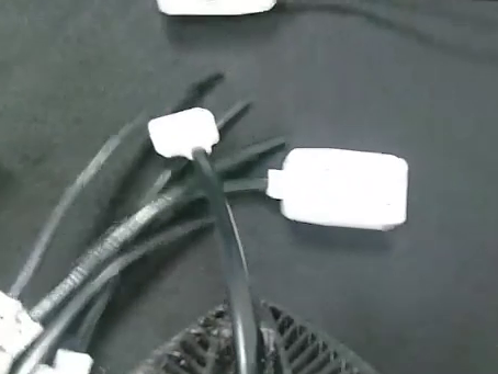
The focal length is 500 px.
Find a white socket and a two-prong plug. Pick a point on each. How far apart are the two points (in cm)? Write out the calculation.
White socket: at (340, 189), depth ≈ 20.5 cm
Two-prong plug: at (185, 133), depth ≈ 18.9 cm
Gap in the image plane ≈ 6.3 cm
Depth gap = 20.5 - 18.9 = 1.6 cm
Straight-line distance = sqrt(gap in the image plane^2 + depth gap^2) = sqrt(6.3^2 + 1.6^2) = 6.5 cm
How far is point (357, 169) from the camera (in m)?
0.207
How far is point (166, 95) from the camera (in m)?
0.212
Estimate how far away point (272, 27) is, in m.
0.228
